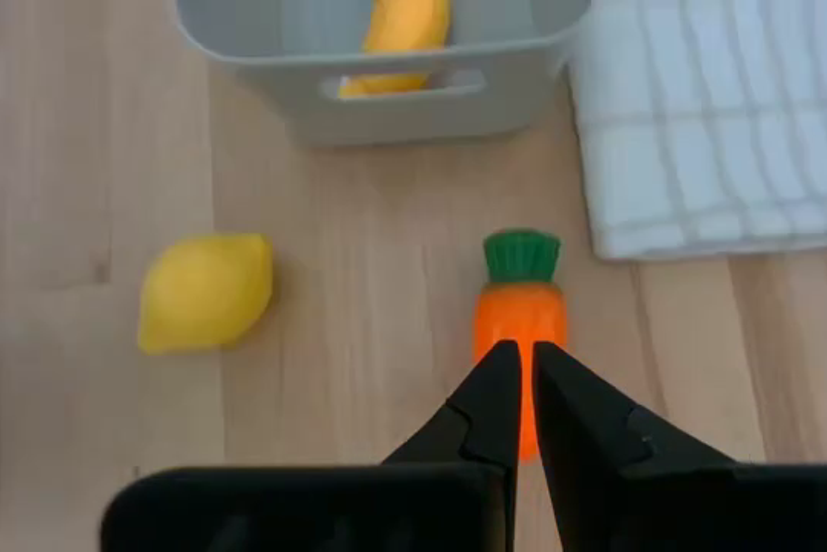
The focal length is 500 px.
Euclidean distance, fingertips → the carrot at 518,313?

8.0 cm

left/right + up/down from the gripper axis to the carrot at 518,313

0.2 cm right / 2.1 cm down

